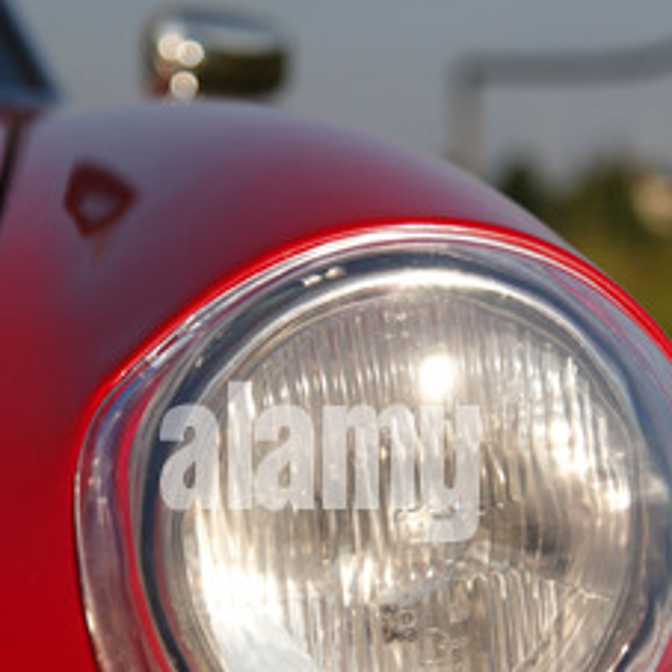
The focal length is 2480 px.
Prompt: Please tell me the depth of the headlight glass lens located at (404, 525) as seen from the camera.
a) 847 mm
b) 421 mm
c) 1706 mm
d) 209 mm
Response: a

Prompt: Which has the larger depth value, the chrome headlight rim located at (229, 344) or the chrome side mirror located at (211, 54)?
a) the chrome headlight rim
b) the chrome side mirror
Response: b

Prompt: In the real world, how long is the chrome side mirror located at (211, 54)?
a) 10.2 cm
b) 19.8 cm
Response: a

